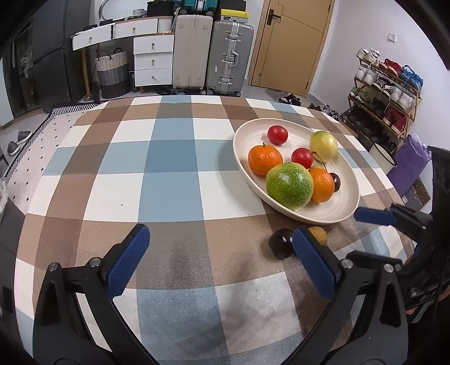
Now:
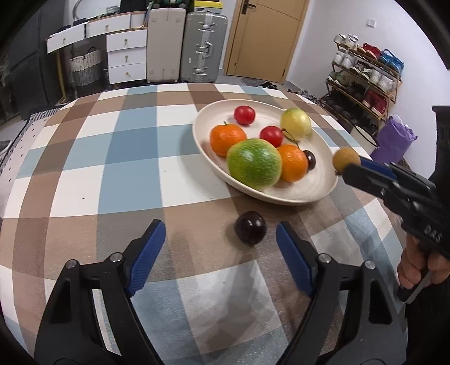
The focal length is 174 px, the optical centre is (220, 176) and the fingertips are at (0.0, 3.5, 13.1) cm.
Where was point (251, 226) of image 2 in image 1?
[284, 242]
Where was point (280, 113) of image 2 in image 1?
[309, 133]
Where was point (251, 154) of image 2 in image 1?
[289, 178]
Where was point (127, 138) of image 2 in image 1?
[165, 148]
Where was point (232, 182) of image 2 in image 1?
[268, 200]
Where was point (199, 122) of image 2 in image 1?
[237, 139]
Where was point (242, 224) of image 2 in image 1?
[277, 240]
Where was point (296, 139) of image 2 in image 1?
[323, 160]
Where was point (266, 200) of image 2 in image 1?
[298, 219]
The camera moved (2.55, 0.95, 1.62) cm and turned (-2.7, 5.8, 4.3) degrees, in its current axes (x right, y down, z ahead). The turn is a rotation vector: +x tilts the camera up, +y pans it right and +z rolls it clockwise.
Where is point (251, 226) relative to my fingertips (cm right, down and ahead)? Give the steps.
Match in image 1: (284, 242)
Lens distortion: too large to triangulate
Depth by eye ≈ 14.7 cm
Right of the camera ≈ 2.8 cm
Down from the camera ≈ 4.4 cm
Offset = (right, down, depth) − fingertips = (2.8, 4.4, 14.7) − (0.0, 3.5, 13.1) = (2.8, 0.9, 1.6) cm
Would the fingertips close on that exact spot? maybe
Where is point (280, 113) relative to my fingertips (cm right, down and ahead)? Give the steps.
Match in image 1: (309, 133)
Lens distortion: too large to triangulate
Depth by eye ≈ 31.1 cm
Right of the camera ≈ 11.8 cm
Down from the camera ≈ -12.4 cm
Offset = (right, down, depth) − fingertips = (11.8, -12.4, 31.1) − (0.0, 3.5, 13.1) = (11.8, -15.9, 18.0) cm
Would the fingertips close on that exact spot? no
